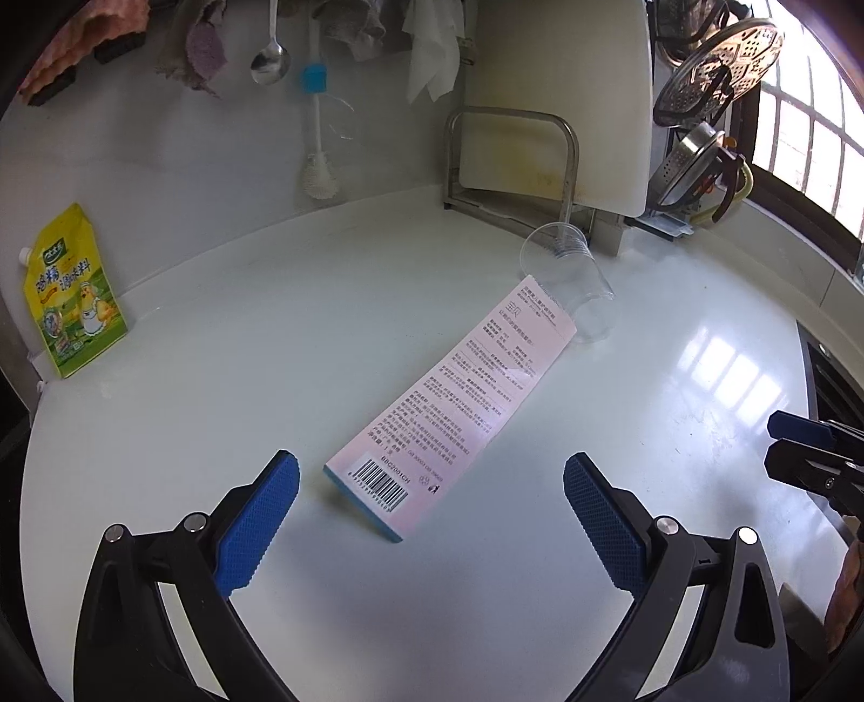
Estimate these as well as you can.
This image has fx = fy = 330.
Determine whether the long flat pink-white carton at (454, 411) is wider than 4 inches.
No
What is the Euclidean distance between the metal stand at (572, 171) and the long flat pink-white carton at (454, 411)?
11.5 inches
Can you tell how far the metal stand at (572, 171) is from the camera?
11.5 inches
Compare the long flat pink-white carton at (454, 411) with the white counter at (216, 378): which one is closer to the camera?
The long flat pink-white carton
